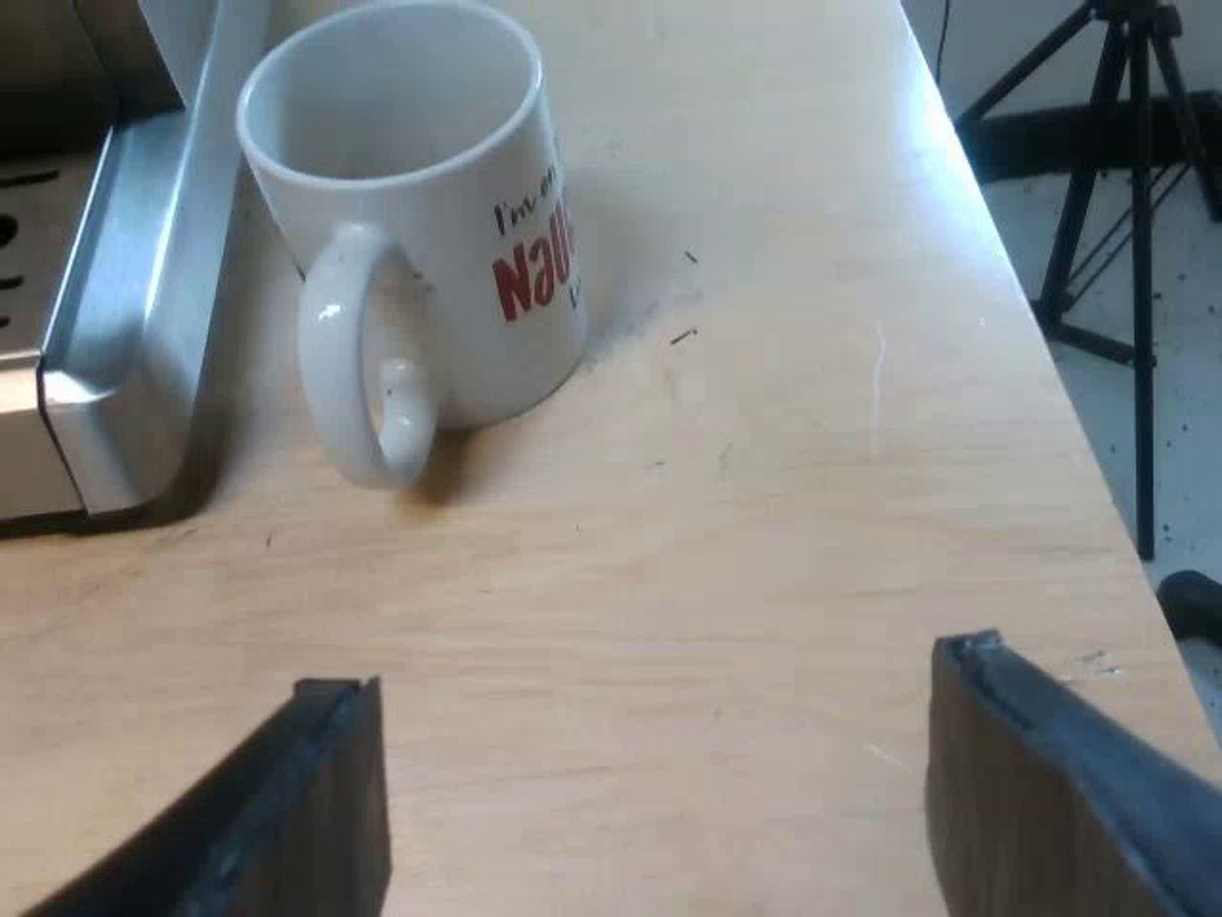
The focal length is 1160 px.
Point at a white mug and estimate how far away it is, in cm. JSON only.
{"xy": [396, 134], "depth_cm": 35.8}
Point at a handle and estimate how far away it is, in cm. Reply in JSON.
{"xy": [384, 457], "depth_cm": 31.0}
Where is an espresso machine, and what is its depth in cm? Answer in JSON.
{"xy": [117, 86], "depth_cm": 38.1}
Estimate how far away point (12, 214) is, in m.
0.351
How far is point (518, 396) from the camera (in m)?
0.355
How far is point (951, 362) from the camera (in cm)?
35.7
